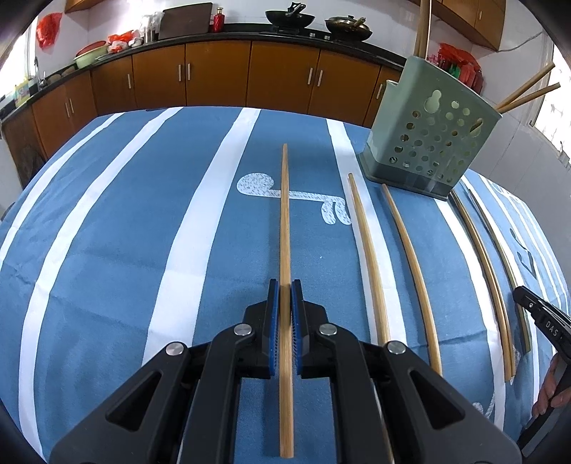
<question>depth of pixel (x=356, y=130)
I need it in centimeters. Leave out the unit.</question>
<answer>30.6</answer>
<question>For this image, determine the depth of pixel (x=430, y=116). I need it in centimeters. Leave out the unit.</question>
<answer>15.2</answer>
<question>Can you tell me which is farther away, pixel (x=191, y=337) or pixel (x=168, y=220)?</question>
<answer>pixel (x=168, y=220)</answer>
